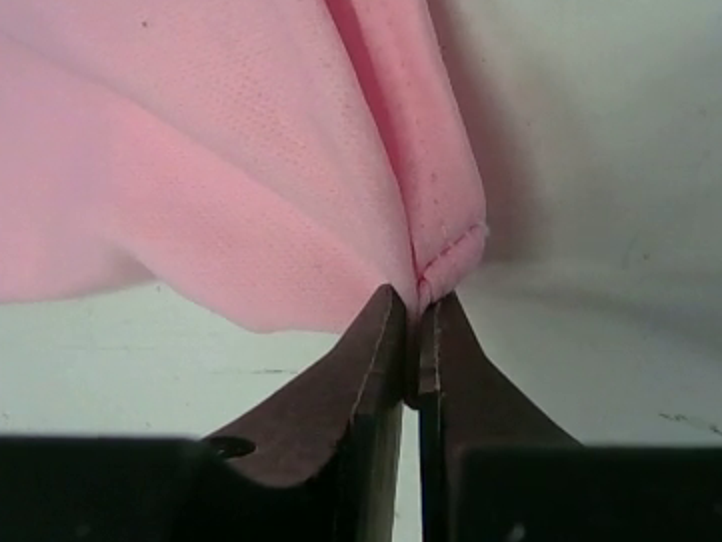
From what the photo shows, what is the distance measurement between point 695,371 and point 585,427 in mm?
32

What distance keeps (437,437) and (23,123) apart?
0.532 feet

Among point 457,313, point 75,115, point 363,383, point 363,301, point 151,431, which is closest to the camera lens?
point 363,383

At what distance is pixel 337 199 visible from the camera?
150 mm

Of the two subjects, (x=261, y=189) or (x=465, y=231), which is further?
(x=261, y=189)

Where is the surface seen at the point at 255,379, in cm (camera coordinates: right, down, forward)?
(-2.9, 3.0, 23.0)

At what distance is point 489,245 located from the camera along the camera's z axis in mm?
159

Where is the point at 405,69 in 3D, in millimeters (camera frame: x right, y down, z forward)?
(8, -35, 135)

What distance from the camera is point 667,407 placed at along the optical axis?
0.16 metres

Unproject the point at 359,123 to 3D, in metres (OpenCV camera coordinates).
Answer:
(0.000, -0.027, 0.140)

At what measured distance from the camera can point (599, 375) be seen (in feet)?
0.53

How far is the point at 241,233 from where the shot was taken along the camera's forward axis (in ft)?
0.57

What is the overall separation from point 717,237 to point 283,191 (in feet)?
0.27

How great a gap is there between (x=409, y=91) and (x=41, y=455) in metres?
0.11

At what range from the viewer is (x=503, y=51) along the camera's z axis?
0.14 meters

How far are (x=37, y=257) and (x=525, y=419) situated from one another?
0.18 m

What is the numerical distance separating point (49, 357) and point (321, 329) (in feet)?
0.51

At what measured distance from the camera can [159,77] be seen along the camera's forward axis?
164 millimetres

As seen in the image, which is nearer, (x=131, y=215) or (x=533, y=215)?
(x=533, y=215)

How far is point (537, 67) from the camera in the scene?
0.13 metres

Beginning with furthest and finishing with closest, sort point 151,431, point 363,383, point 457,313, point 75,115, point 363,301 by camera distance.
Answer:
point 151,431 > point 75,115 > point 363,301 > point 457,313 > point 363,383

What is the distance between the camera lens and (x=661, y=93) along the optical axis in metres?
0.12
